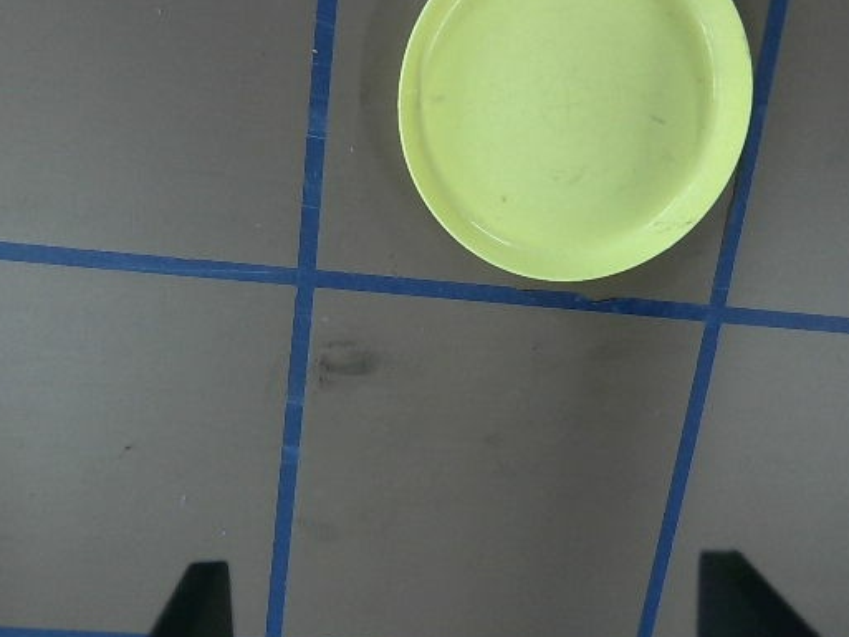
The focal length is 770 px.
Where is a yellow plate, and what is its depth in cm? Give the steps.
Location: (575, 90)
Edge pixels: (399, 95), (750, 95)
Size in the image = 750 - 399 = 351 px
True size ≈ 18.4 cm
Depth = focal length * true size / size in the image = 770 * 18.4 / 351 = 40.4 cm
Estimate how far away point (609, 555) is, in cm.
48.0
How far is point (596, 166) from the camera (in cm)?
41.5
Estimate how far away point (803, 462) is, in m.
0.474
